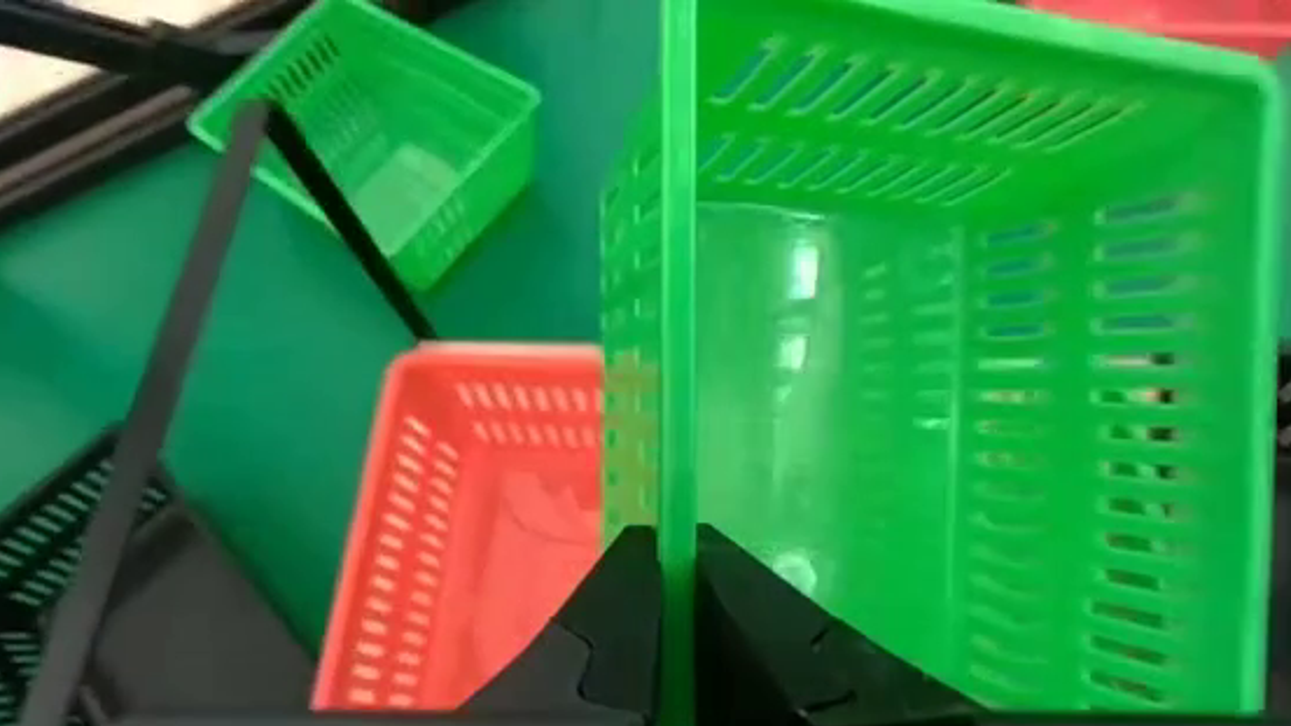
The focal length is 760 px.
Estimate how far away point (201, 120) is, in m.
0.37
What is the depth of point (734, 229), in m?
0.18
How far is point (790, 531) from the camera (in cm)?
18.5
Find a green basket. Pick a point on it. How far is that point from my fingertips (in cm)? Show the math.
Where the fingertips would meet: pixel (661, 557), depth ~ 10.9 cm
Green basket: pixel (412, 115), depth ~ 41.8 cm
Forward = object depth - fingertip depth = 41.8 - 10.9 = 30.9 cm
Right of the fingertips ~ -10.7 cm
Down from the fingertips ~ -19.1 cm
Total distance = sqrt(forward**2 + right**2 + down**2) = sqrt(30.9**2 + (-10.7)**2 + (-19.1)**2) = 37.9 cm
